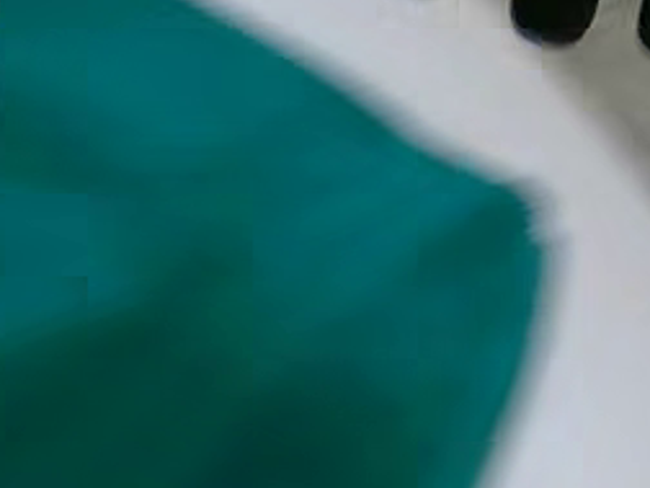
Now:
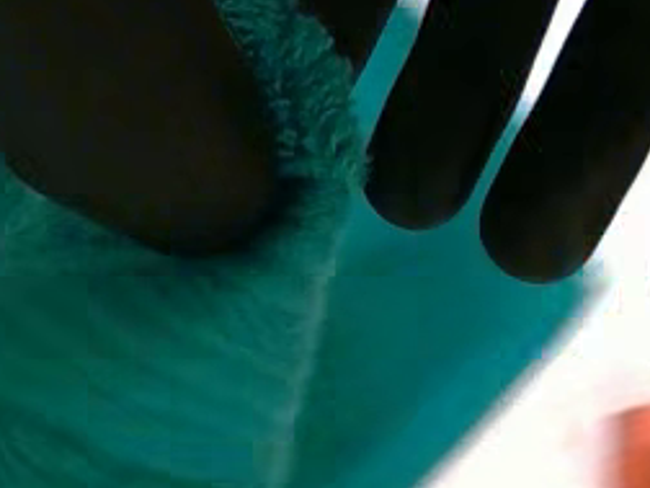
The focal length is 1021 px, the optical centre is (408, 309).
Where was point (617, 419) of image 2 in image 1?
out of view
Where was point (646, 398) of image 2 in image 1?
out of view
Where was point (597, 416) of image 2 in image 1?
out of view
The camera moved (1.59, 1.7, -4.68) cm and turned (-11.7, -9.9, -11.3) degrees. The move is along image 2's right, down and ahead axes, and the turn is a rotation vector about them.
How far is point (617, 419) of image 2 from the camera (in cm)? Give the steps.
Same point in image 1: out of view, so can't triangulate
Estimated depth ≈ 35.0 cm
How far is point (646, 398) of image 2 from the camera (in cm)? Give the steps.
Same point in image 1: out of view, so can't triangulate
Estimated depth ≈ 36.5 cm
